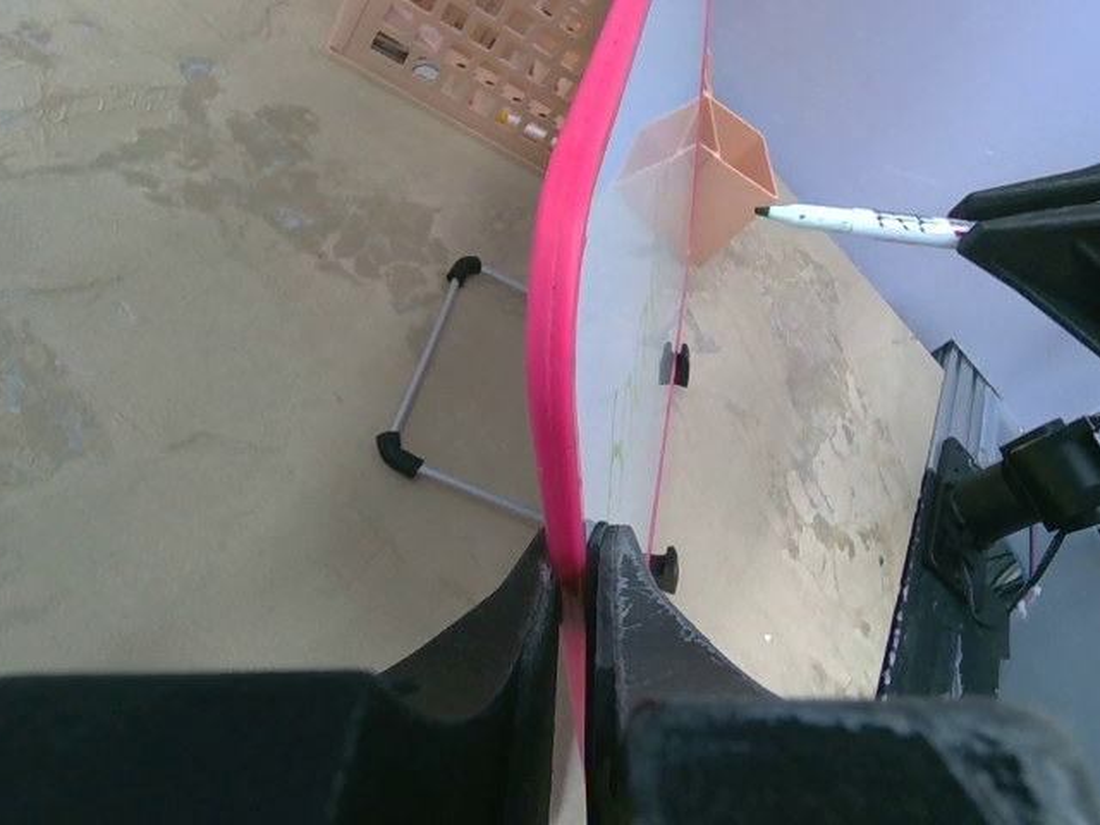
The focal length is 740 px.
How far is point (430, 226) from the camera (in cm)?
44.8
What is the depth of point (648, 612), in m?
0.100
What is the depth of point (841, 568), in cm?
54.8
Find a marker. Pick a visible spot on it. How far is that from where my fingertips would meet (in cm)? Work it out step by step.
Where the fingertips would meet: pixel (590, 545), depth ≈ 14.8 cm
Marker: pixel (894, 227), depth ≈ 25.9 cm
Ahead = object depth − fingertip depth = 25.9 − 14.8 = 11.1 cm
Right of the fingertips ≈ 10.1 cm
Down from the fingertips ≈ -9.2 cm
Total distance = √(ahead² + right² + down²) = √(11.1² + 10.1² + (-9.2)²) = 17.6 cm
